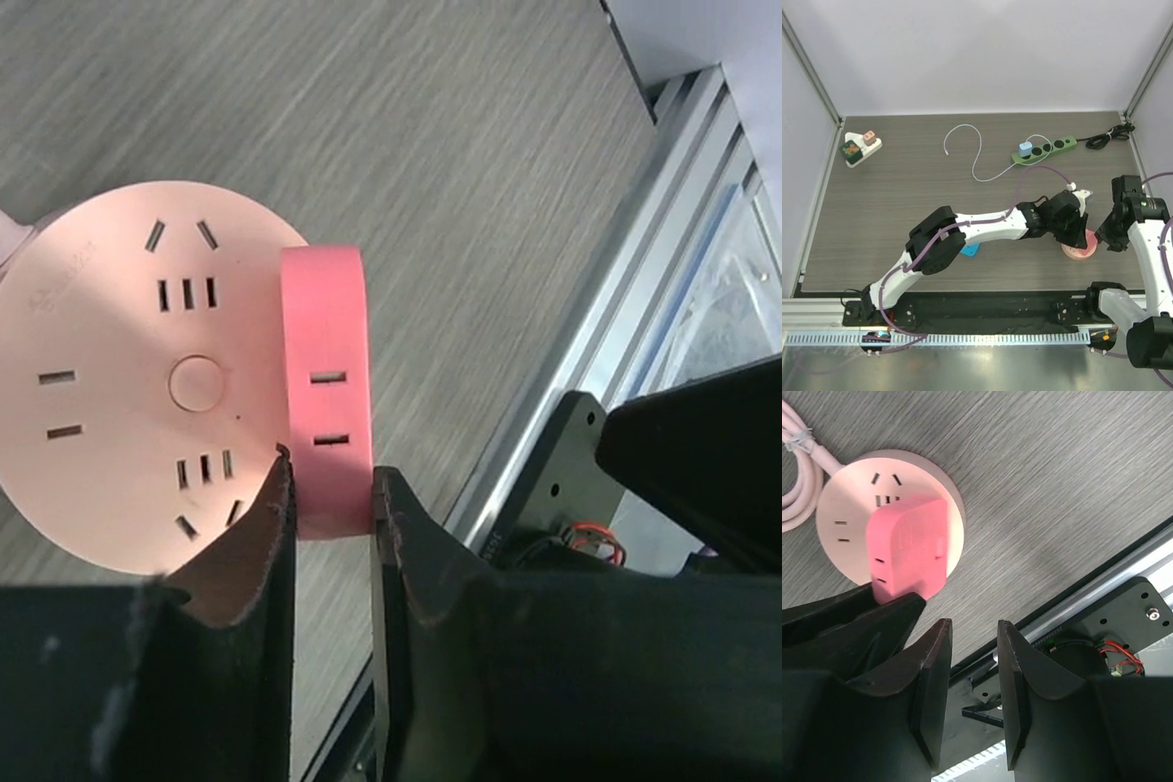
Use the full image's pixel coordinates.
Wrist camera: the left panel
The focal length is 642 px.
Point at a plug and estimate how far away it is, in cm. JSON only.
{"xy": [326, 391], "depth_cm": 12.6}
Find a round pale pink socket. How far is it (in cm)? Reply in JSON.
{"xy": [110, 407], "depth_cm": 15.0}
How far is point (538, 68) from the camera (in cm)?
27.0
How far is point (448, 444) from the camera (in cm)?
26.5
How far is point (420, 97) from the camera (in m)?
0.234
